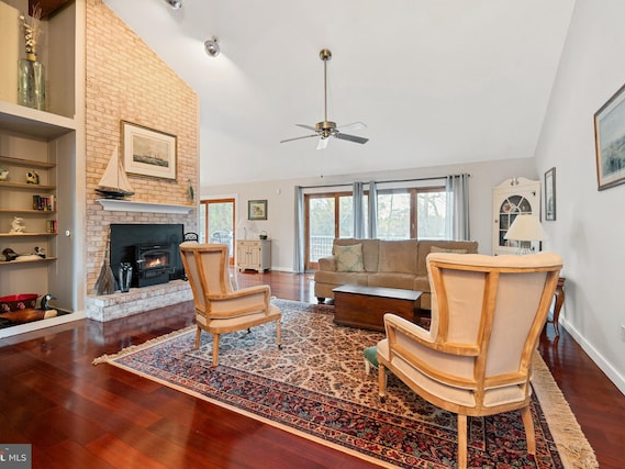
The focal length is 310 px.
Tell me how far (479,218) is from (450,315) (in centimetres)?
527

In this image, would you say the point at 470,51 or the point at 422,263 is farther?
the point at 422,263

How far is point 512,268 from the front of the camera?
1.38 metres

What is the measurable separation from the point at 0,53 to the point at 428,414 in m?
5.81

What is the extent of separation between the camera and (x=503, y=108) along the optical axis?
4.71m

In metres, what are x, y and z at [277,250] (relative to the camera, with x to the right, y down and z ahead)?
(-0.92, 0.43, 8.18)

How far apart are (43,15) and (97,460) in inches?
216

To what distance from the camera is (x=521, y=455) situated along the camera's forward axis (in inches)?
64.4

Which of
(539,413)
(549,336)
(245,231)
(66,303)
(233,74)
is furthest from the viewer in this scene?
(245,231)

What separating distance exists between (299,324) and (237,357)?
3.48 ft

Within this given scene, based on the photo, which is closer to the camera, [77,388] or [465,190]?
[77,388]

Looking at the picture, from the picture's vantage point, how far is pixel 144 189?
4743 millimetres

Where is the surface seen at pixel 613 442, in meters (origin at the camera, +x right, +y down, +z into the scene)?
(1.64, 1.13, 1.75)

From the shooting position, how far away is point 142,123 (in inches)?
185

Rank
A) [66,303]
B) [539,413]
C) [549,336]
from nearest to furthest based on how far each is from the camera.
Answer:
[539,413], [549,336], [66,303]

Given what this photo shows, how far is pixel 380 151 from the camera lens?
6.25m

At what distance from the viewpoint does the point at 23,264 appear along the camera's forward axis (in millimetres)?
4027

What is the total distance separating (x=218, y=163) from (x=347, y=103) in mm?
4189

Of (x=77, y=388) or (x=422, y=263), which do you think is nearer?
(x=77, y=388)

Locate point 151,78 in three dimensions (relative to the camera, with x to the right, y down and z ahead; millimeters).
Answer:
(-2504, -2417, 4826)

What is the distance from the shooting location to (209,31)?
4215 mm

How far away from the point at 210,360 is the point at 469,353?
210 cm

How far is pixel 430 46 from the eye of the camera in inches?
151
